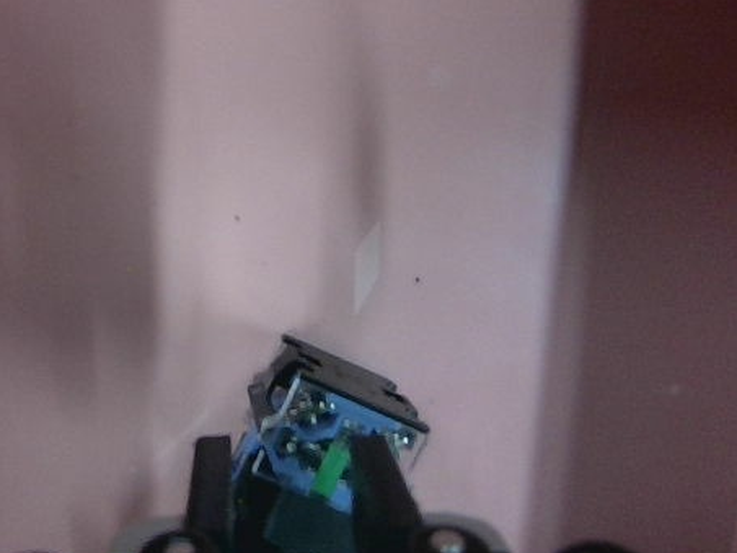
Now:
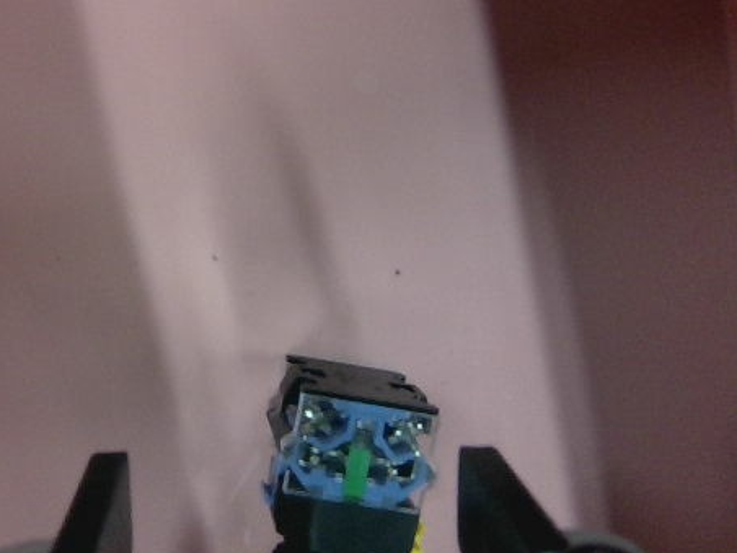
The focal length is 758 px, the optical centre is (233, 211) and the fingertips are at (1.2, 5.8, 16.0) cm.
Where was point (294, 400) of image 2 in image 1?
[284, 383]
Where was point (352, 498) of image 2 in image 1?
[319, 496]
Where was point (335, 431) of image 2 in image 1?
[319, 424]
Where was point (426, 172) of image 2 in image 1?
[475, 186]
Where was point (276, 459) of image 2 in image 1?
[250, 436]
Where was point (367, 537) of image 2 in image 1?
[323, 537]
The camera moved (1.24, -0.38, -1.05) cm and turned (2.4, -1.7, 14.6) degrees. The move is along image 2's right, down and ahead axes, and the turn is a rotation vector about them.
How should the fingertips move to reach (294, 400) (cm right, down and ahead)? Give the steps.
Match in image 1: (284, 383)
Lens distortion: small
With the camera's turn undone = (284, 383) rotated by (-2.4, 1.7, -14.6) degrees = (353, 395)
Parallax in x = 353 − 294 = 59 px
Pixels from centre = 353 − 233 = 120 px
Depth = (focal length × move right − pixels from centre × move ahead) / parallax = (758 × 1.24 − 120 × (-1.05)) / 59 = (939.92 − (-126)) / 59 = 1065.92 / 59 = 18.1 cm
Right of the camera = (x − centre x) × depth / focal length = (294 − 233) × 18.1 / 758 = 1.5 cm
Down from the camera = (y − centre y) × depth / focal length = (400 − 211) × 18.1 / 758 = 4.5 cm
Offset = (right, down, depth) − fingertips = (1.5, 4.5, 18.1) − (1.2, 5.8, 16.0) = (0.3, -1.3, 2.1) cm
Would the fingertips close on that exact spot? no
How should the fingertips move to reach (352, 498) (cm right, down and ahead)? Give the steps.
Match in image 1: (319, 496)
Lens distortion: small
With the camera's turn undone = (319, 496) rotated by (-2.4, 1.7, -14.6) degrees = (418, 499)
Parallax in x = 418 − 352 = 66 px
Pixels from centre = 418 − 233 = 185 px
Depth = (focal length × move right − pixels from centre × move ahead) / parallax = (758 × 1.24 − 185 × (-1.05)) / 66 = (939.92 − (-194.25)) / 66 = 1134.17 / 66 = 17.2 cm
Right of the camera = (x − centre x) × depth / focal length = (352 − 233) × 17.2 / 758 = 2.7 cm
Down from the camera = (y − centre y) × depth / focal length = (498 − 211) × 17.2 / 758 = 6.5 cm
Offset = (right, down, depth) − fingertips = (2.7, 6.5, 17.2) − (1.2, 5.8, 16.0) = (1.5, 0.7, 1.2) cm
Would the fingertips close on that exact spot? maybe
